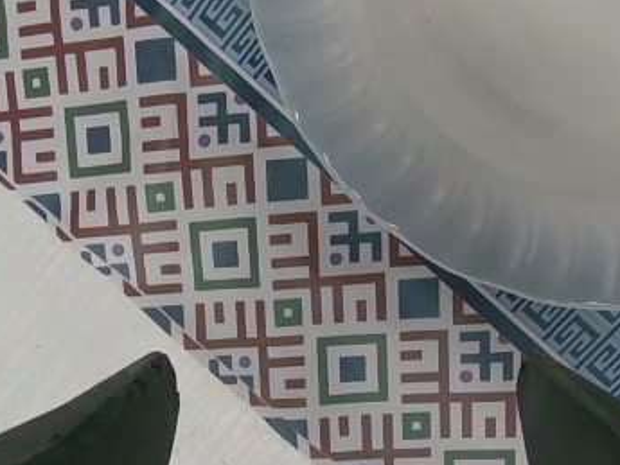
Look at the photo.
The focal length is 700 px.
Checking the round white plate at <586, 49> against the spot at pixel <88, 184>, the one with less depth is the round white plate at <586, 49>.
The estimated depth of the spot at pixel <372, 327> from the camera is 25 centimeters.
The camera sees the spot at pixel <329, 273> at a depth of 25 centimeters.
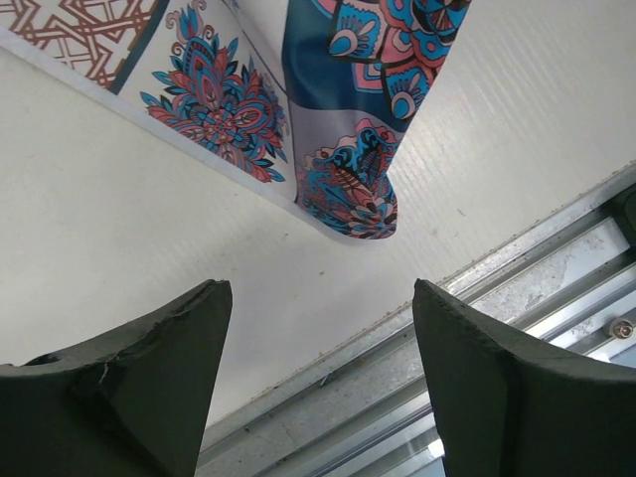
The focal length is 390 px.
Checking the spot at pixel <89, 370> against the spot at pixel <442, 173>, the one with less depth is the spot at pixel <89, 370>.
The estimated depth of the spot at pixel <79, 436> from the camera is 6 centimeters.
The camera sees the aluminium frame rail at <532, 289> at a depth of 22 centimeters.
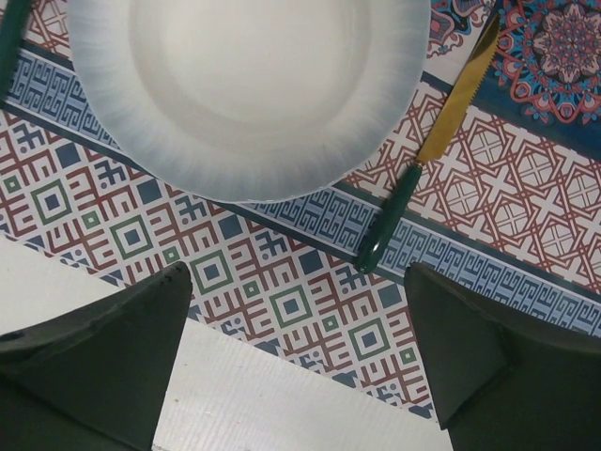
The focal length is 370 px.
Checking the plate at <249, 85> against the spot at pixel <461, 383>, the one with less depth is the spot at pixel <461, 383>.
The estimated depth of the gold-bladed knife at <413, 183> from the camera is 25 centimeters.
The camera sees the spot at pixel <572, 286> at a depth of 26 centimeters.
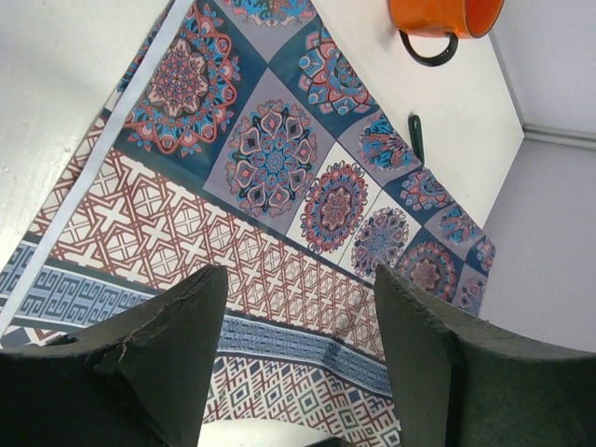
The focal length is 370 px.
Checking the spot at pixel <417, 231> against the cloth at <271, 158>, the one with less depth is the cloth at <271, 158>.
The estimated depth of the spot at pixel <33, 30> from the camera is 20 centimeters.
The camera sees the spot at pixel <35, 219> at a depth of 23 centimeters.
